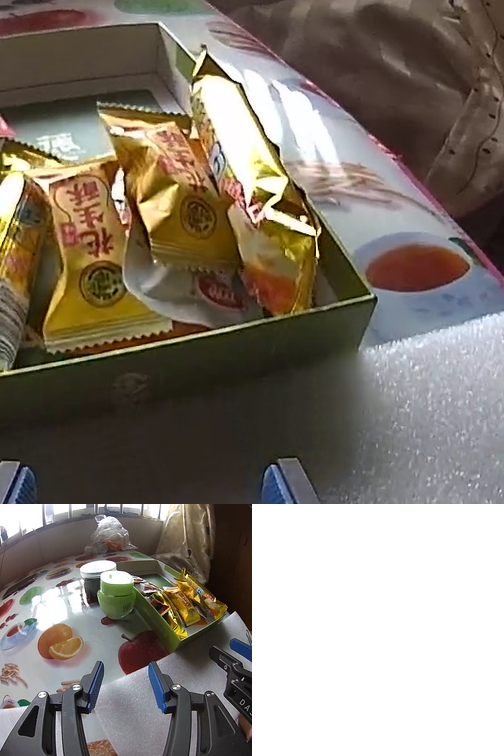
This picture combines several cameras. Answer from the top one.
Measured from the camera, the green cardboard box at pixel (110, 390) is fifteen centimetres away.
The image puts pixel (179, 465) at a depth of fifteen centimetres.
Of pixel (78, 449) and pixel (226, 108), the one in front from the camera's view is pixel (78, 449).
